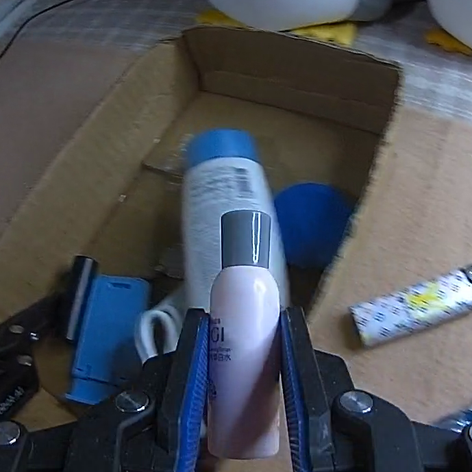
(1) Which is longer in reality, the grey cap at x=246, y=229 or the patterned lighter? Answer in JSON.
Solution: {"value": "patterned lighter"}
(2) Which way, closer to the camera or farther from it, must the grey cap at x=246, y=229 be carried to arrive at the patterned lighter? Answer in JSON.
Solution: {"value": "farther"}
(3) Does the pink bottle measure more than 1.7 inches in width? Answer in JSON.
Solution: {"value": false}
